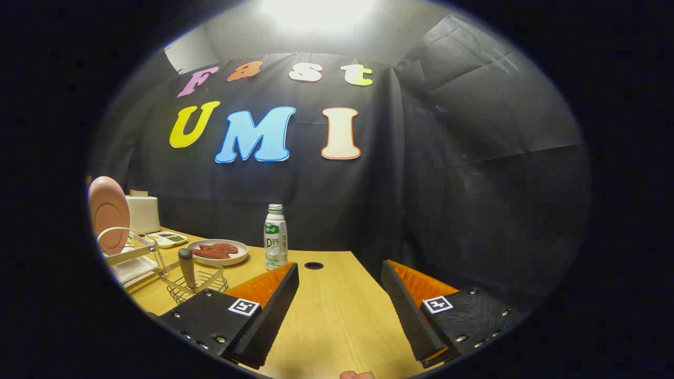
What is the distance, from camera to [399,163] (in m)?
0.666

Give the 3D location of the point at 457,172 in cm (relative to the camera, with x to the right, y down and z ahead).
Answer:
(37.3, -8.9, 46.4)

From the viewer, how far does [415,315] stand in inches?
2.44

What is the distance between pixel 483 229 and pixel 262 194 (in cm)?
75.7

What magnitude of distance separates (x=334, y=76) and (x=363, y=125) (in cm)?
38.5

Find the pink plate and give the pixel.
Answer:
[108,213]

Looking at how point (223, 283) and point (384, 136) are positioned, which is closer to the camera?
point (223, 283)

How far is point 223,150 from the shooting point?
583mm

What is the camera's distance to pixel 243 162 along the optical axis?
0.600 metres

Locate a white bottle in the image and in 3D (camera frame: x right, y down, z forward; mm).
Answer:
(275, 237), at (-154, 108, 367)

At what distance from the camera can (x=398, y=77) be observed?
662mm

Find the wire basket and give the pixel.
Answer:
(201, 285)

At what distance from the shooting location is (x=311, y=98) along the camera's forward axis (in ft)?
2.185

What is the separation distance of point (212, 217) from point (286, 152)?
430 mm

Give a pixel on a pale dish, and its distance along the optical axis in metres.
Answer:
(238,256), 0.368 metres

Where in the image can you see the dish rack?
[131, 252]

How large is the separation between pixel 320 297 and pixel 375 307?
0.295ft

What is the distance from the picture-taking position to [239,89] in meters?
0.603

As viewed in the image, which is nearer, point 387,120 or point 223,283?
point 223,283

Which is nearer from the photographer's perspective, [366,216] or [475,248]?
[475,248]

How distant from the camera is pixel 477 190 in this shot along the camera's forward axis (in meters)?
0.397

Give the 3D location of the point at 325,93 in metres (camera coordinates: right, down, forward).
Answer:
(-0.079, -0.558, 0.676)

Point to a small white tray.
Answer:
(168,239)
